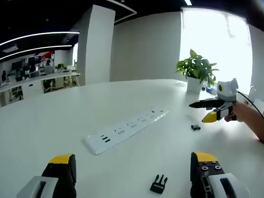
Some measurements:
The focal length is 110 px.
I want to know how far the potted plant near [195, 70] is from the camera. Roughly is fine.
67 centimeters

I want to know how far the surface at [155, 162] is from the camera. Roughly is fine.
16 centimeters

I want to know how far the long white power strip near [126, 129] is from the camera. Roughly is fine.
25 centimeters

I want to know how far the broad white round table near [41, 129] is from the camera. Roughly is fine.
19 centimeters

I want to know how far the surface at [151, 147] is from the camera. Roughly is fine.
20 centimeters

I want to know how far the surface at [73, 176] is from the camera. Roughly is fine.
6 centimeters

